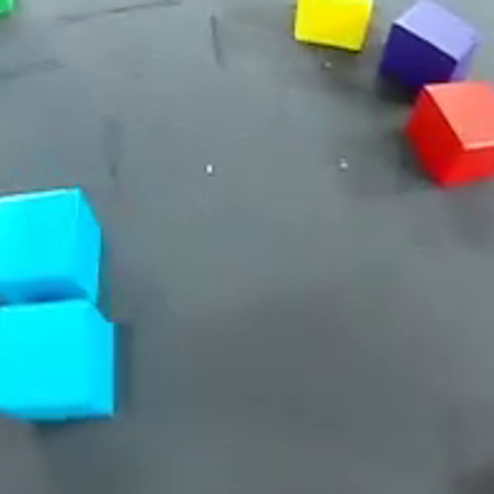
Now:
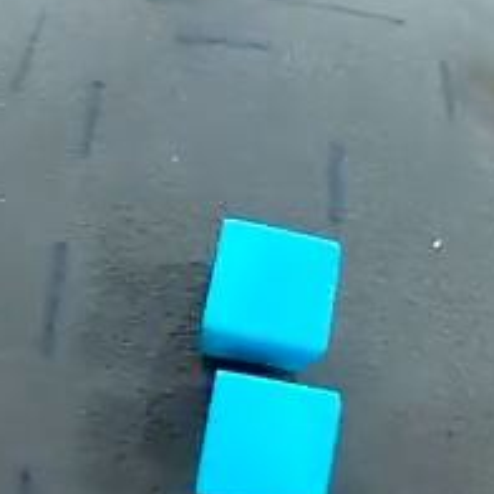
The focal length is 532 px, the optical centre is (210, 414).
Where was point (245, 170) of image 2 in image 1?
[43, 161]
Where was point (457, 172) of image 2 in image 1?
[229, 105]
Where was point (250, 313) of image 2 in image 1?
[18, 261]
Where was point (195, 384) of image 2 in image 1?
hidden
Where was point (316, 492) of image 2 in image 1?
[86, 380]
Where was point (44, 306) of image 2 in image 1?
out of view
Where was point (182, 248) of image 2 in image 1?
hidden
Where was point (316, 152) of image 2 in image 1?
[99, 129]
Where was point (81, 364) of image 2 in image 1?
out of view
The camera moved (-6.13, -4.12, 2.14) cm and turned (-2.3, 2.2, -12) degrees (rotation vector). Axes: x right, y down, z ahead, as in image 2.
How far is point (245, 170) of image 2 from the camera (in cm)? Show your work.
In image 1: (43, 161)
Lens distortion: too large to triangulate
Depth by eye ≈ 15.8 cm
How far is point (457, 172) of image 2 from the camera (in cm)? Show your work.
In image 1: (229, 105)
Lens distortion: too large to triangulate
Depth by eye ≈ 16.1 cm
